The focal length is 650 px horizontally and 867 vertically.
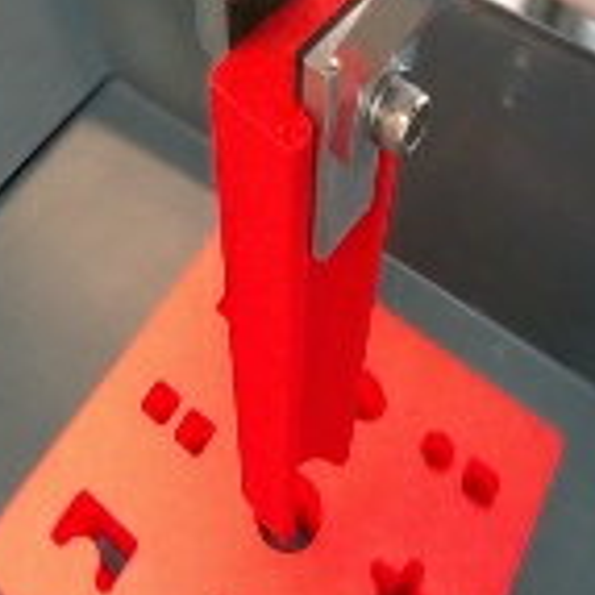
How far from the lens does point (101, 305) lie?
17.99 inches

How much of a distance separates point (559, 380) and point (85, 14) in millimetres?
437

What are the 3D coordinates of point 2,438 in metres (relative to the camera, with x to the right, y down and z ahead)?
(-0.190, 0.069, 0.405)

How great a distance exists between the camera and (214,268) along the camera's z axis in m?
0.414

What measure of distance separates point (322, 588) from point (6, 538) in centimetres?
16.4

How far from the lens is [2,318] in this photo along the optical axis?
1.470 feet

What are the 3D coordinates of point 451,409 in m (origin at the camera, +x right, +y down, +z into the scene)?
(0.087, 0.048, 0.375)

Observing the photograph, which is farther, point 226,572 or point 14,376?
point 14,376

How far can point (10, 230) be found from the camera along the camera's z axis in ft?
1.588

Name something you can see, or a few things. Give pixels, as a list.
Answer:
- silver plates [368, 110]

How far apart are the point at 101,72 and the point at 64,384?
233mm

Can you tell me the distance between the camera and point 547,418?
435 millimetres

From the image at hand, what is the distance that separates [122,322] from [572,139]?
0.303m

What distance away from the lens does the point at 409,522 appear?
343mm

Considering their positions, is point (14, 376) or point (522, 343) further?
point (522, 343)

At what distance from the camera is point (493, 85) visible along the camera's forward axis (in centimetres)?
40.8

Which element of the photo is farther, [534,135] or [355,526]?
[534,135]

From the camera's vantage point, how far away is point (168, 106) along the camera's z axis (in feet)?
1.799
